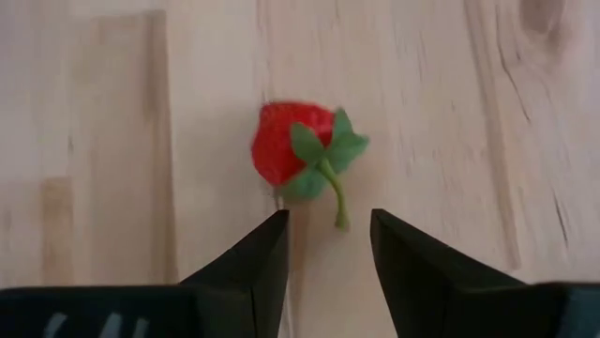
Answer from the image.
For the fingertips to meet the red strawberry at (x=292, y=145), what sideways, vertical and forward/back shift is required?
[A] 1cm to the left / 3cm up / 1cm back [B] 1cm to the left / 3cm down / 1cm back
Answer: A
